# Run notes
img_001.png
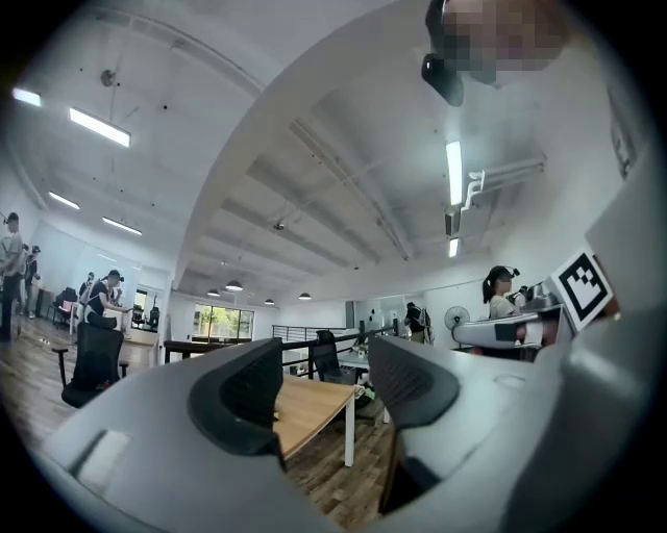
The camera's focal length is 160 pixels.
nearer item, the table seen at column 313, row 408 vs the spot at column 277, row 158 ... The table seen at column 313, row 408.
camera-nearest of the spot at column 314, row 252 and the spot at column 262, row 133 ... The spot at column 262, row 133.
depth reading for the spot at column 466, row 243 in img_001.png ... 4.2 m.
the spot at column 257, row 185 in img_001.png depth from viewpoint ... 3.0 m.
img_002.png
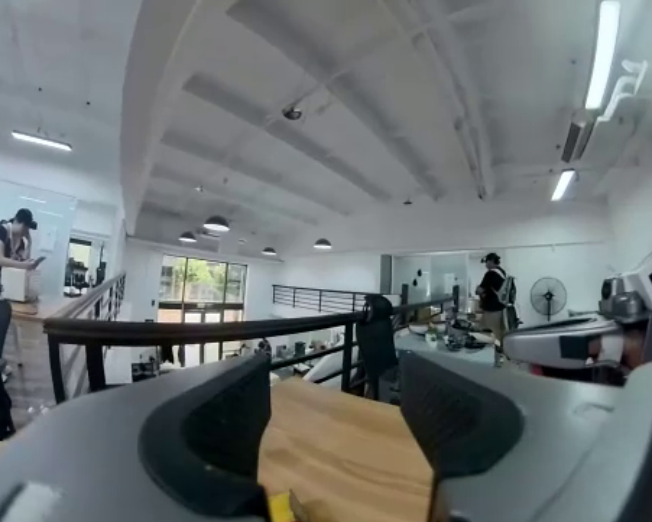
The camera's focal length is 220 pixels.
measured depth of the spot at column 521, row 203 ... 4.2 m.
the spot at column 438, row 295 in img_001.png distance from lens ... 5.1 m.
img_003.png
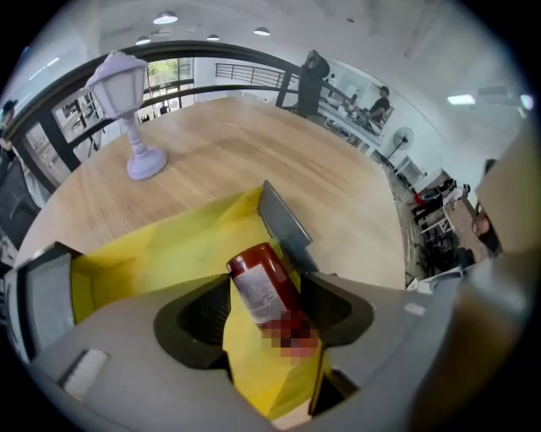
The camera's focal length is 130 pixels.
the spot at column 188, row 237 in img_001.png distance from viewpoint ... 1.7 m.
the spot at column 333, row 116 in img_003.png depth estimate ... 0.9 m.
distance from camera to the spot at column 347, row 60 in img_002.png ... 2.0 m.
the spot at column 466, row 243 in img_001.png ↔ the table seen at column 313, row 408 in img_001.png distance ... 6.0 m.
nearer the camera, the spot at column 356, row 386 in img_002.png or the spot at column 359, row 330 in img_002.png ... The spot at column 359, row 330 in img_002.png.
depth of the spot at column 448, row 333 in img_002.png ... 1.6 m.
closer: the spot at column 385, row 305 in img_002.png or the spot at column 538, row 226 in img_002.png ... The spot at column 385, row 305 in img_002.png.
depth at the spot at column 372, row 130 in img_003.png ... 1.0 m.
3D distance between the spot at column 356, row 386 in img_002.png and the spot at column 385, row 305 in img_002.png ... 0.7 m.
